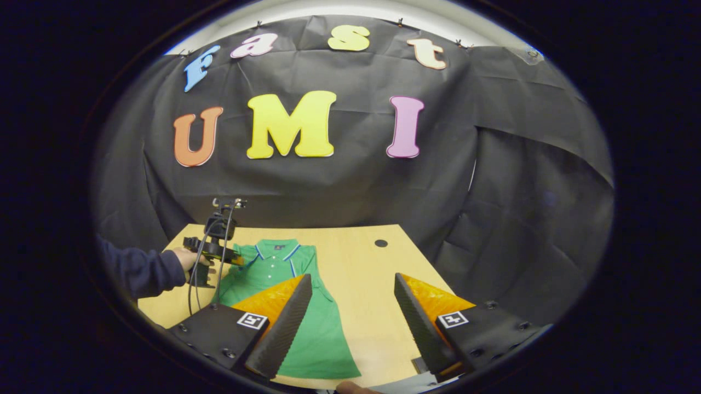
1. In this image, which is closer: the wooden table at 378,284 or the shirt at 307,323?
the shirt
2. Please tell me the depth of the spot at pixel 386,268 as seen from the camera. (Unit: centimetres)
54.5 centimetres
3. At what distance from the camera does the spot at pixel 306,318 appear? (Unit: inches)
12.9 inches
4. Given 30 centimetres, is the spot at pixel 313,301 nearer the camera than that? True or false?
false
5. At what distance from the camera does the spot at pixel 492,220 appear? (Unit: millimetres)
663 millimetres
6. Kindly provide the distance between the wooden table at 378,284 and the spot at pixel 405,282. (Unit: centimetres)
40.7 centimetres
